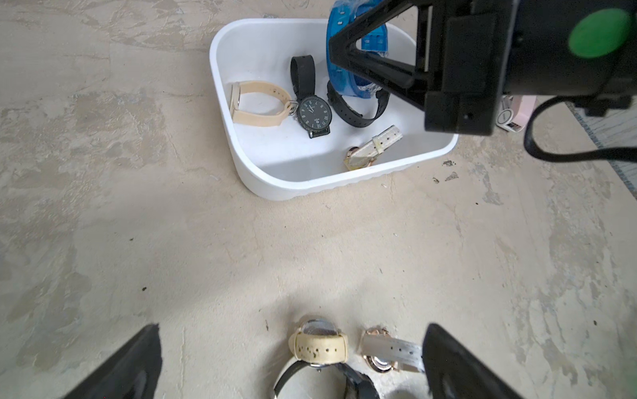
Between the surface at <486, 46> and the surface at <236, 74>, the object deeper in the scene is the surface at <236, 74>.
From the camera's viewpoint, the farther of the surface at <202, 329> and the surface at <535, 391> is the surface at <535, 391>.
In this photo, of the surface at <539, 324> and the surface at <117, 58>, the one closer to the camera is the surface at <117, 58>.
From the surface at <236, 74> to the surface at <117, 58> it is 119 millimetres.
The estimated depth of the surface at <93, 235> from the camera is 196 millimetres.
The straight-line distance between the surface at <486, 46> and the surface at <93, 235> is 269 millimetres.
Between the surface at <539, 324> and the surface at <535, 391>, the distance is 65 millimetres.
